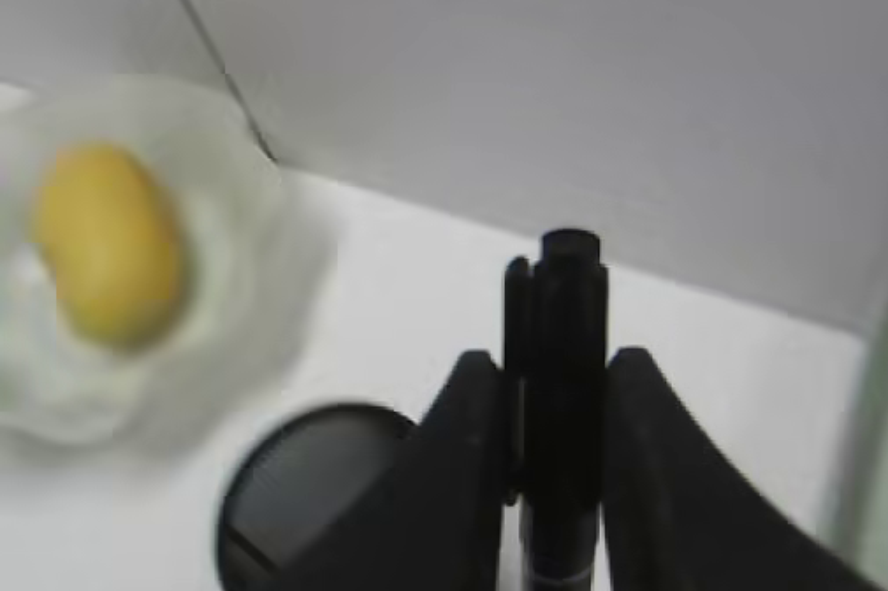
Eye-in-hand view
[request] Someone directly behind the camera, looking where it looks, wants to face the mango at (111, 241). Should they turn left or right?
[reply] Left
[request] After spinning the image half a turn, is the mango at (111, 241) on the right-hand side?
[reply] Yes
